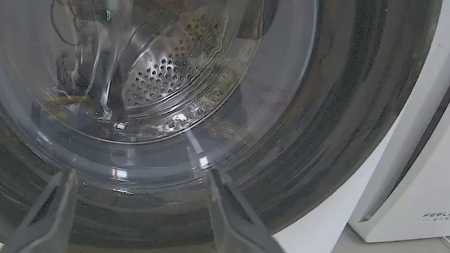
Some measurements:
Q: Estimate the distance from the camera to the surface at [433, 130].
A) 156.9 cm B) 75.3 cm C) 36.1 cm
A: B
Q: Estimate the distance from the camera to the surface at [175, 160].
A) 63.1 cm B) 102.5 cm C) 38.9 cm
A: C
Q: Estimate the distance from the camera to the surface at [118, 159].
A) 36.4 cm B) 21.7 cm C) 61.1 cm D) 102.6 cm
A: A
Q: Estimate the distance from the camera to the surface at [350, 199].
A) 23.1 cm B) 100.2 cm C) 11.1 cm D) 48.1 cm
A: D
